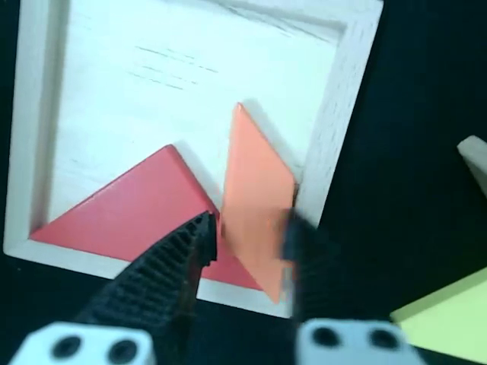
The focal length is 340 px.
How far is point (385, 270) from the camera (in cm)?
14.8
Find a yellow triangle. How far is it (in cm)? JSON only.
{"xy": [448, 318], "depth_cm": 14.5}
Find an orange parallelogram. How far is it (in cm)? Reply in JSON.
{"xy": [256, 201], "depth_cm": 13.7}
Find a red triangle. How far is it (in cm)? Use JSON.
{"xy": [129, 208], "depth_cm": 14.2}
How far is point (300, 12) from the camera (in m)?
0.127
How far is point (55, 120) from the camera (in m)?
0.140
